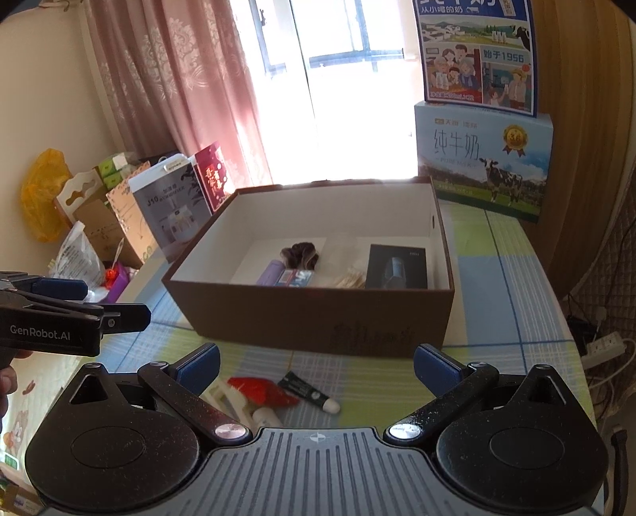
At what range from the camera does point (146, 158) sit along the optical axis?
155.8 centimetres

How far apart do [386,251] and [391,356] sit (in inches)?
5.79

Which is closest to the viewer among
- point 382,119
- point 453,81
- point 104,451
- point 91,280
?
point 104,451

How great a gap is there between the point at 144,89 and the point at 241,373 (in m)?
1.85

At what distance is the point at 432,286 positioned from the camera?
0.38 m

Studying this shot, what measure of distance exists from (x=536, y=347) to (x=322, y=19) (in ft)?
7.07

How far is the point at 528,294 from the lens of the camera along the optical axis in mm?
363

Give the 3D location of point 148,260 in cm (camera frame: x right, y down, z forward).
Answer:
(-39.9, -3.3, 62.2)

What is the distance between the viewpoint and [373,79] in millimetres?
1375

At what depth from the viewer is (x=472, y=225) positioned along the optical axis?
50.7 centimetres

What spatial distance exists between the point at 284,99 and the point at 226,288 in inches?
60.90

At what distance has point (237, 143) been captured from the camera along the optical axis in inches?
58.97

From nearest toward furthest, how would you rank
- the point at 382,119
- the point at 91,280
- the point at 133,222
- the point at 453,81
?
the point at 453,81 < the point at 91,280 < the point at 133,222 < the point at 382,119

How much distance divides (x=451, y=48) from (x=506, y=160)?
0.24 m

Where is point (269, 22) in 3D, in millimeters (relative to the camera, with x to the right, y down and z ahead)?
(-267, -1390, 1180)

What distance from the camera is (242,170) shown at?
1.61 metres

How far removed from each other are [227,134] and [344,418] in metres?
1.59

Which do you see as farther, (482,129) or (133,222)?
(133,222)

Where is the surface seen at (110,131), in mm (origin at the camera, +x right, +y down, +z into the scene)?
(-1512, -1044, 1589)

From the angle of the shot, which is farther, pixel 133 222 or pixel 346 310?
pixel 133 222

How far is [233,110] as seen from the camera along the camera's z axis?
136.5 centimetres

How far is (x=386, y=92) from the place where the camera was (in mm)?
1408

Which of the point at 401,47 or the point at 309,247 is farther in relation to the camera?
the point at 401,47
